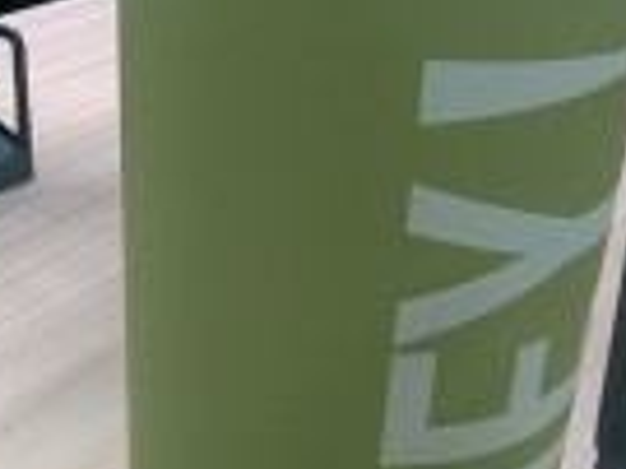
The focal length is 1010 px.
Q: Work out how far the point at (336, 2) is from the camera's viewpoint. Give it in centimetres.
A: 11.0
Q: Work out how far the point at (507, 150) is from the camera's viewpoint. Give it in centimetres.
A: 11.9
Q: Work out how far the point at (294, 25) is from the camera's viewpoint. Give it in centimetres.
A: 11.1
Q: Work out how far the point at (544, 188) is from the camera's viewpoint. Give it in centimetres.
A: 12.4
Q: Work out how far the point at (303, 95) is from the camera's viewpoint. Give it in centimetres.
A: 11.4
